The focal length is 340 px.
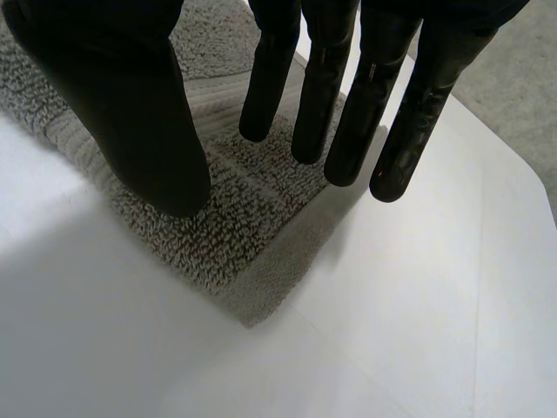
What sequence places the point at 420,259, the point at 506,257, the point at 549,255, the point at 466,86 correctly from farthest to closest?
the point at 466,86
the point at 549,255
the point at 506,257
the point at 420,259

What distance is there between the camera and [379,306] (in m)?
0.169

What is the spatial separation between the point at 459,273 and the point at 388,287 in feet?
0.252

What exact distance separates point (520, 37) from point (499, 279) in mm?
421

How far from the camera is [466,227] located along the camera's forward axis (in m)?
0.269

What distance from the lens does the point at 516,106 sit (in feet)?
1.732

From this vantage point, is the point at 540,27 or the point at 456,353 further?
the point at 540,27

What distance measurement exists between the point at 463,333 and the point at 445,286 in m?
0.027

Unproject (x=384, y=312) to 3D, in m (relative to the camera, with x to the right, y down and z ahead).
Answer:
(0.054, 0.053, 0.169)

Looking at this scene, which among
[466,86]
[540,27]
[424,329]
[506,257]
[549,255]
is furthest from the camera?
[466,86]

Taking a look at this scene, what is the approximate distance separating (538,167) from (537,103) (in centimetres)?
10.5

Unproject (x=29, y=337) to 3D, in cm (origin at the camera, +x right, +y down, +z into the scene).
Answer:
(-6.8, 3.6, 9.4)

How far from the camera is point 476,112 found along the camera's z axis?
0.557m

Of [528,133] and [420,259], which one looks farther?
[528,133]

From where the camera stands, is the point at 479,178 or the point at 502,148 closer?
the point at 479,178

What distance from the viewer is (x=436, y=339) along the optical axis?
18.0cm

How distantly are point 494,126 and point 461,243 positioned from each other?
408 mm

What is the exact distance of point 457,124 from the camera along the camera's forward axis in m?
0.470

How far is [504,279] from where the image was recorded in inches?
10.11

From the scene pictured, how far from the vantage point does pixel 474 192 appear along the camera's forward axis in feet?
1.084

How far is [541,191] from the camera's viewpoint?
0.498 m

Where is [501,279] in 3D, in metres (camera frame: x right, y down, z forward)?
(0.170, 0.055, 0.256)

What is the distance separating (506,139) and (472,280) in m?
0.437
